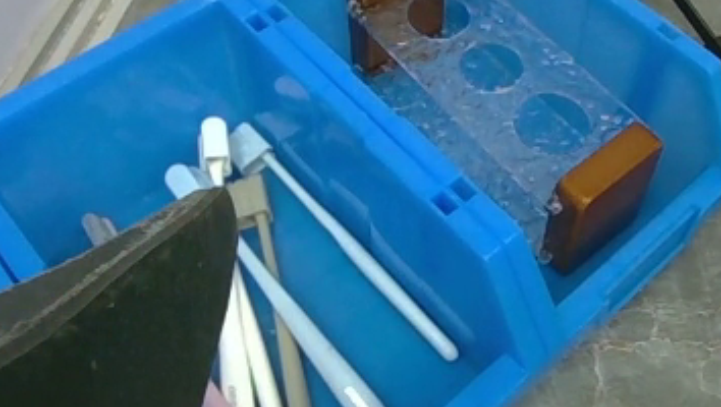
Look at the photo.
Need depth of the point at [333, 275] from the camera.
47.8 centimetres
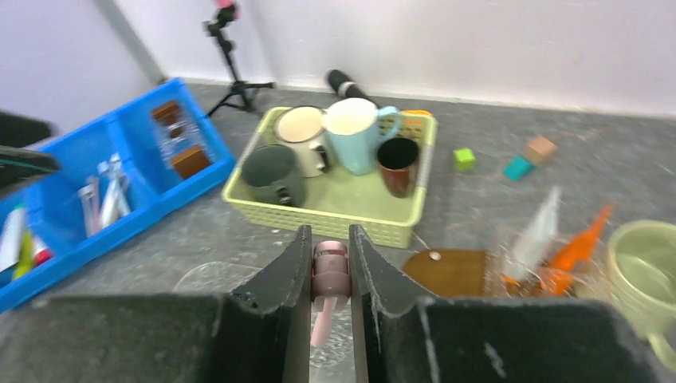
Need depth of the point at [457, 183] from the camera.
55.8 centimetres
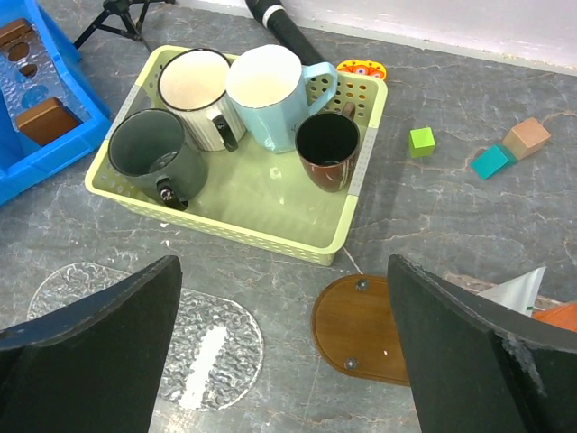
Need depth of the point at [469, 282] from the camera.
41.3 centimetres
